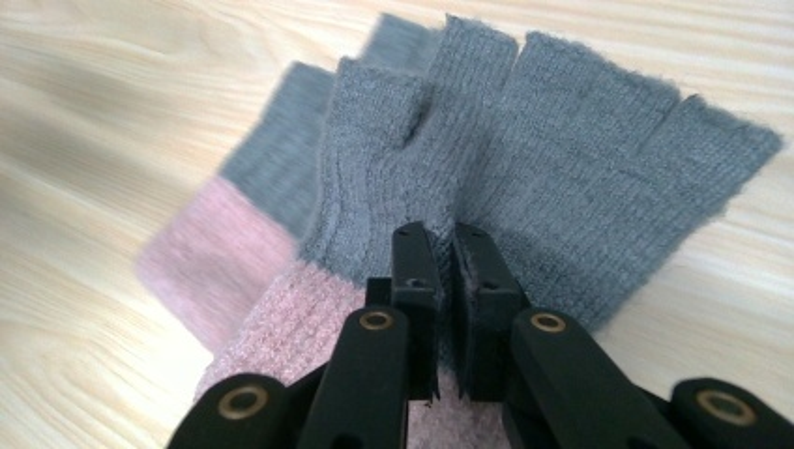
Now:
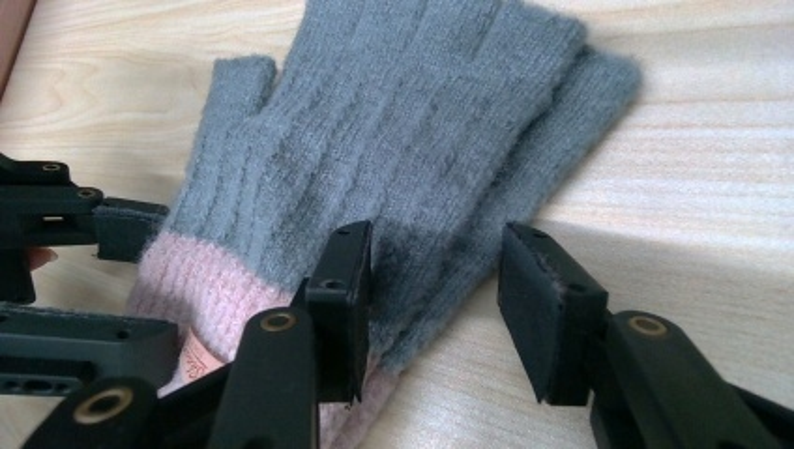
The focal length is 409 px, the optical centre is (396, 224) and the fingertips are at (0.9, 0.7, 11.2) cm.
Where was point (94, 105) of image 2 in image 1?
[83, 22]
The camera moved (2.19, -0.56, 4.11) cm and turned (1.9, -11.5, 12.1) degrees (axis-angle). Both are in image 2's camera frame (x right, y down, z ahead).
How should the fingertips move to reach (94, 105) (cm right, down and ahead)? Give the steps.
Match in image 1: (83, 22)
Lens distortion: small
With the camera's turn undone = (83, 22) rotated by (-1.9, 11.5, -12.1) degrees = (172, 114)
Disparity in x = 172 - 94 = 78 px
Pixels from centre = 172 - 396 = -224 px
Depth = (focal length * move right - pixels from centre * move ahead) / disparity = (409 * 2.19 - (-224) * 4.11) / 78 = (895.71 - (-920.64)) / 78 = 1816.35 / 78 = 23.3 cm
Right of the camera: about -17.4 cm
Down from the camera: about -6.9 cm
From the fingertips = (right, down, depth) - fingertips = (-17.4, -6.9, 23.3) - (0.9, 0.7, 11.2) = (-18.3, -7.6, 12.1) cm
Between the fingers? no
